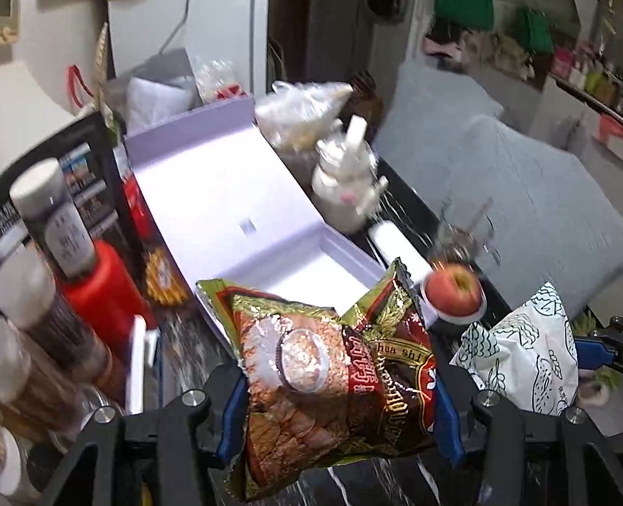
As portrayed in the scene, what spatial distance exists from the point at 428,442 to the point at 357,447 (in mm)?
25

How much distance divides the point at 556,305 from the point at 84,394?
381 millimetres

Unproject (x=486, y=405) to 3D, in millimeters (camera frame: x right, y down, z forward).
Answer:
(46, 41, 68)

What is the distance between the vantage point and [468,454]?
59 mm

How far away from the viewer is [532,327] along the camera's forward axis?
0.114m

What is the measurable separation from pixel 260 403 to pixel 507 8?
8.802 ft

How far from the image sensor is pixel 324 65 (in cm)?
319.3

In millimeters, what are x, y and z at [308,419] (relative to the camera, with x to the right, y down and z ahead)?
(-2, 47, 80)

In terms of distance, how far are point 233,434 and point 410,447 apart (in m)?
0.062

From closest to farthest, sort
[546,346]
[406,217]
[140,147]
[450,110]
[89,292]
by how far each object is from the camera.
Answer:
[546,346] → [89,292] → [140,147] → [406,217] → [450,110]

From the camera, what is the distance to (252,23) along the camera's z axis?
805mm

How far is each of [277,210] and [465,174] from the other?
0.424 m

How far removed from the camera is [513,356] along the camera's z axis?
0.329ft

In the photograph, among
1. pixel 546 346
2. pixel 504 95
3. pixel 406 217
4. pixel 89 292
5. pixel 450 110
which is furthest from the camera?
pixel 504 95

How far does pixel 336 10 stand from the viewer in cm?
262.0

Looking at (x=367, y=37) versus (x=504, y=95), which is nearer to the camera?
(x=504, y=95)

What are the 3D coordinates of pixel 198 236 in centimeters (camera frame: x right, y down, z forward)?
(-15.5, -2.3, 41.3)

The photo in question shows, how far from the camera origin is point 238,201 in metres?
0.452

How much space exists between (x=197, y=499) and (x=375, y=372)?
0.060m

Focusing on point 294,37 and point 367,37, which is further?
point 294,37

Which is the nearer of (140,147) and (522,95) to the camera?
(140,147)

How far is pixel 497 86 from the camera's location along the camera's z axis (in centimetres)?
178.4

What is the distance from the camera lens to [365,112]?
2234mm
